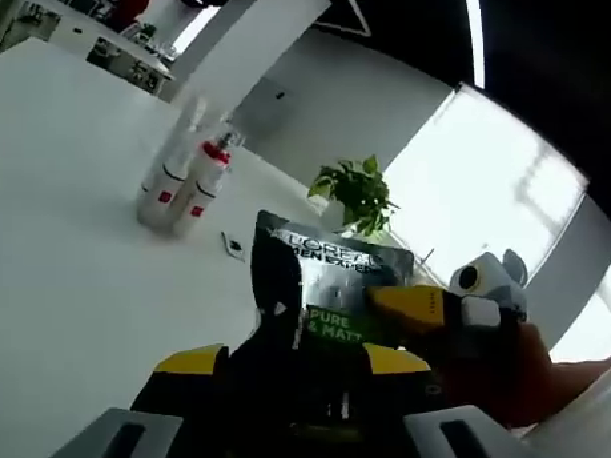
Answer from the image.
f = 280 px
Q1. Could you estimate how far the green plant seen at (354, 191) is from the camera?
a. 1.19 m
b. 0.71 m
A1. a. 1.19 m

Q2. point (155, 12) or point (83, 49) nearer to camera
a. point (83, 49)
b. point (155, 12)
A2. a. point (83, 49)

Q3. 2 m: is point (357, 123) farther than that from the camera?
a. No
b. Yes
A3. b. Yes

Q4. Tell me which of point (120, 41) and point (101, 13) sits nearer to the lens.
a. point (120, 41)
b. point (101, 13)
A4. a. point (120, 41)

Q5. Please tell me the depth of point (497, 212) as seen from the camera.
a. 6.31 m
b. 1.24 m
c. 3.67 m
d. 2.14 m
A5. d. 2.14 m

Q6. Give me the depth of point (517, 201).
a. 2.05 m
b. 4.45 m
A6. a. 2.05 m

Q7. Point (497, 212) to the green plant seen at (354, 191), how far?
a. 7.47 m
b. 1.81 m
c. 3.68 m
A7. b. 1.81 m

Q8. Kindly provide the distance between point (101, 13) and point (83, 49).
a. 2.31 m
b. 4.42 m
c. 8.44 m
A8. a. 2.31 m

